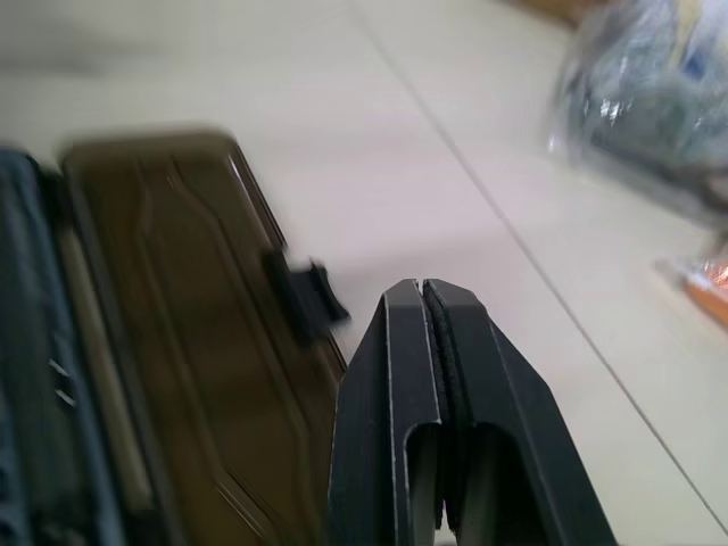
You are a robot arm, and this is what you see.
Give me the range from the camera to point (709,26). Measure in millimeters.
approx. 362 millimeters
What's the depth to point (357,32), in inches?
approx. 15.4 inches
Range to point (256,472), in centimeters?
approx. 16.1 centimeters
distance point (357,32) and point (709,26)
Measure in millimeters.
approx. 285 millimeters
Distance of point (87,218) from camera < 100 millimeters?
nope
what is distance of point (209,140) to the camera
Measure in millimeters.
approx. 242 millimeters
